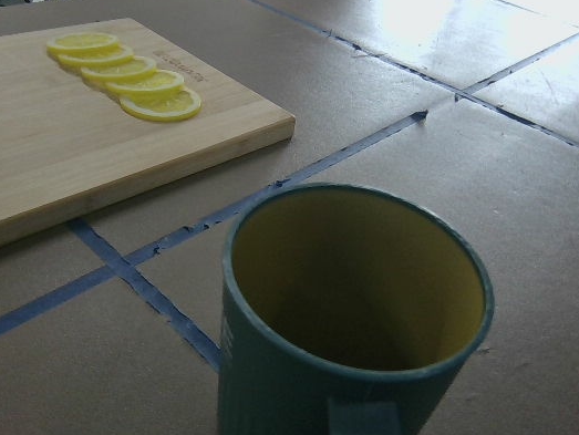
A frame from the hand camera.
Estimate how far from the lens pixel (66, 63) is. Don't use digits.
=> forty-one centimetres
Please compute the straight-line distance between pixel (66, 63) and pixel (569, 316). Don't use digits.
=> thirty-nine centimetres
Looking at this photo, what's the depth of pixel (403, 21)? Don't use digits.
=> sixty-nine centimetres
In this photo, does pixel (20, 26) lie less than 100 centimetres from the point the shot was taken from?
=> yes
